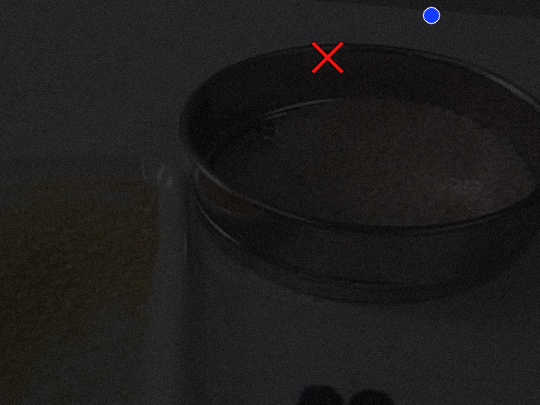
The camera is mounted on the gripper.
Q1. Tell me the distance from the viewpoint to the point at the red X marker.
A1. Its depth is about 51.5 centimetres.

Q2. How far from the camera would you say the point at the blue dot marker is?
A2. 68.6 centimetres.

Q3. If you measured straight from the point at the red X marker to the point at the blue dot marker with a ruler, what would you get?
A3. Just about 21.1 centimetres.

